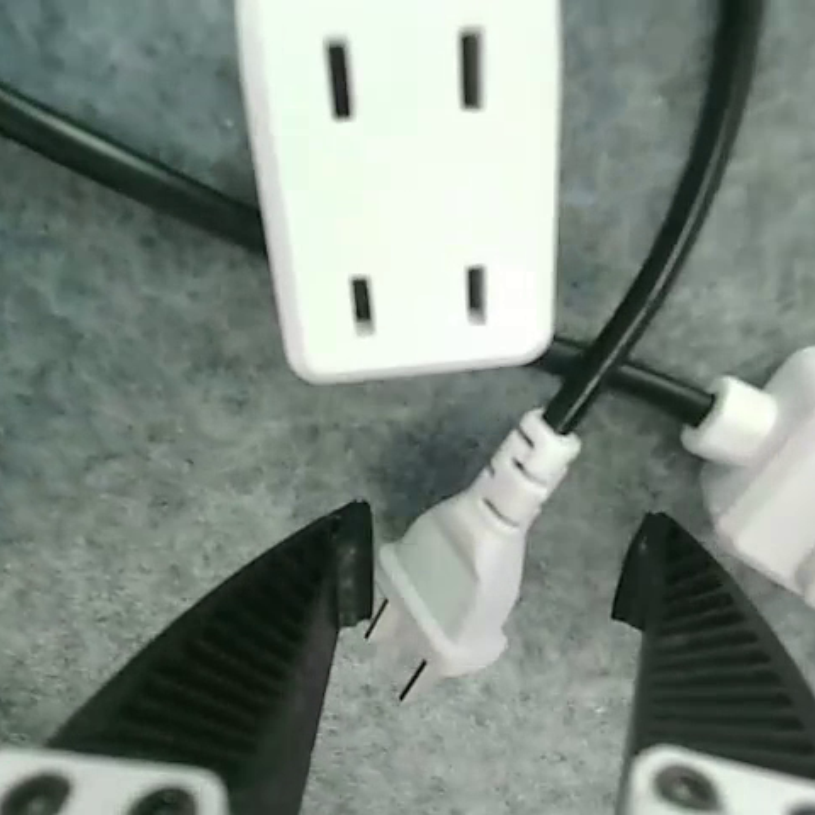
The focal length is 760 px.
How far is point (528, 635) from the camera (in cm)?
14.1
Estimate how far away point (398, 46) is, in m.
0.07
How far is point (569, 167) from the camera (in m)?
0.10
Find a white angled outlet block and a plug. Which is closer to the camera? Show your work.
White angled outlet block: at (404, 119), depth: about 7.2 cm
Plug: at (449, 578), depth: about 11.5 cm
Comparison: 7.2 < 11.5
Closer to the camera: white angled outlet block
